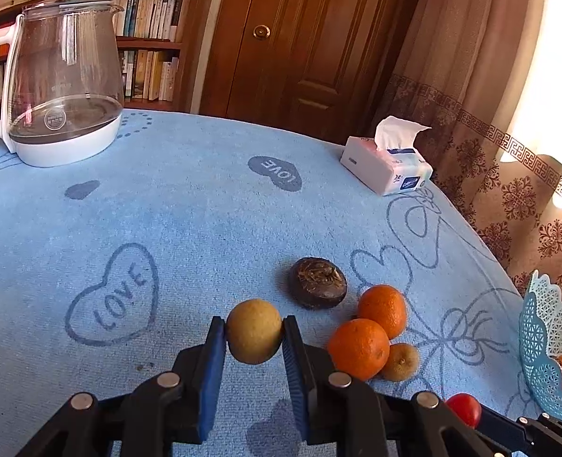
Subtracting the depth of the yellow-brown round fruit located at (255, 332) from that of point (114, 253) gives 3 in.
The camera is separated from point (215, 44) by 43 in.
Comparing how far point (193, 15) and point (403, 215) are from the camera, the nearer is point (403, 215).
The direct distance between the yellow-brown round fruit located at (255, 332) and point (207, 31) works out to 52 in.
